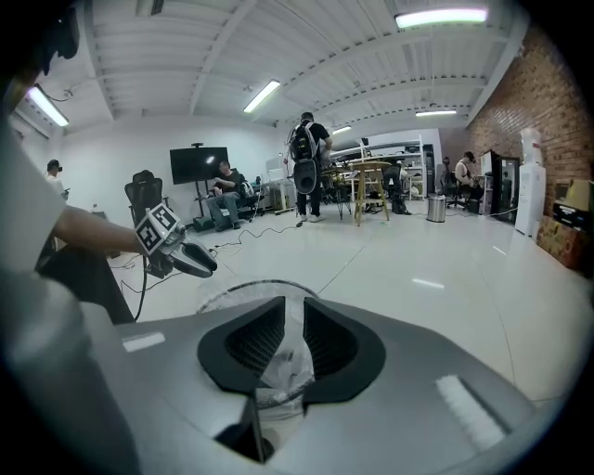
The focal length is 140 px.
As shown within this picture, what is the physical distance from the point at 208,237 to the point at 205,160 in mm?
1828

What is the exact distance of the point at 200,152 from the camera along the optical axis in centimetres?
239.4

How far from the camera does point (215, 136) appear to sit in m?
2.840

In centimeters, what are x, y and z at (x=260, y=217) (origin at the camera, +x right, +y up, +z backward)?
(-80.6, 36.2, -304.3)

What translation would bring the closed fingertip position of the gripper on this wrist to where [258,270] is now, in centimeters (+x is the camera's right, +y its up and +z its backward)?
(-24.0, -18.4, -76.7)

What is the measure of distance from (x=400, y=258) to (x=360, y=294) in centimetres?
45.1

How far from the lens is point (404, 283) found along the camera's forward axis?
1.827 feet

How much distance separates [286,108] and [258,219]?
3360 millimetres

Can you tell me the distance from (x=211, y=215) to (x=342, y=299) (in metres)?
3.362

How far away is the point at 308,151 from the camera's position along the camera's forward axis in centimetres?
170.5

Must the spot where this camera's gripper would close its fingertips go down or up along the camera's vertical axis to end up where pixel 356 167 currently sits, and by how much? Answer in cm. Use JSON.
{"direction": "up", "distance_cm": 86.0}

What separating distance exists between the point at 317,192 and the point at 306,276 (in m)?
1.410

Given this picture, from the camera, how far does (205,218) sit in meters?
2.611

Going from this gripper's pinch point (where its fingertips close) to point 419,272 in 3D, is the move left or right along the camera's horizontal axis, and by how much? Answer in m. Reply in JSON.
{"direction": "right", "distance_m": 0.674}

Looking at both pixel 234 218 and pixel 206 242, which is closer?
pixel 206 242

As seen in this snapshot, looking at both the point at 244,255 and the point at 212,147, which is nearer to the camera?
the point at 244,255

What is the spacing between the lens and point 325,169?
188.5 cm

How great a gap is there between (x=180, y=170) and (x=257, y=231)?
2.191 metres

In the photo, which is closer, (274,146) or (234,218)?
(234,218)

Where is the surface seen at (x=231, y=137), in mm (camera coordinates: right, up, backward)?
(-1743, 2578, -3128)

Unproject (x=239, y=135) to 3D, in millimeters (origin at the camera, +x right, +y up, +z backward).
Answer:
(-1574, 2723, -3274)

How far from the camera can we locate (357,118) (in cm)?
376.9

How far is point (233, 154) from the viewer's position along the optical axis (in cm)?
324.8

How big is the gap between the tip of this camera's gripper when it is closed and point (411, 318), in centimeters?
55.6

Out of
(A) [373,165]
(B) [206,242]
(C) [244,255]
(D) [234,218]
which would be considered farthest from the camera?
(D) [234,218]

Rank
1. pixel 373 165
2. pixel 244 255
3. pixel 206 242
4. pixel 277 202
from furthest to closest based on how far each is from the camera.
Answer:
pixel 277 202, pixel 206 242, pixel 373 165, pixel 244 255

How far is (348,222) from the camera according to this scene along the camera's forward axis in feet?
5.999
